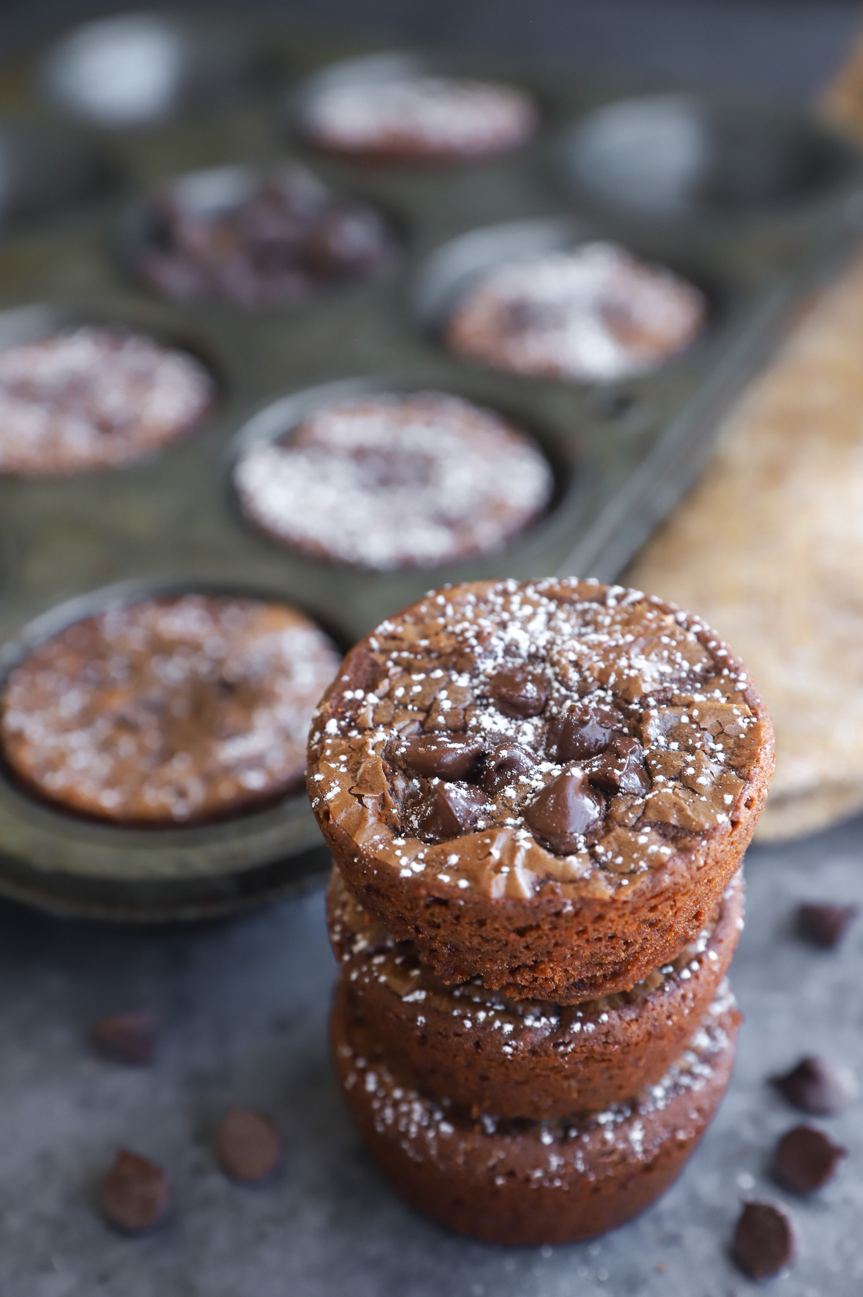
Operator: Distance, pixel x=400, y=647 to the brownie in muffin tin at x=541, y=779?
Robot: They're about 3.1 centimeters apart.
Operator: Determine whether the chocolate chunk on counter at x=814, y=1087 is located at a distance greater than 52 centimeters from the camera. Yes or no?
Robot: no
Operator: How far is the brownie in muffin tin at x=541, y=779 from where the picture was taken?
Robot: The brownie in muffin tin at x=541, y=779 sits about 25.0 centimeters away.
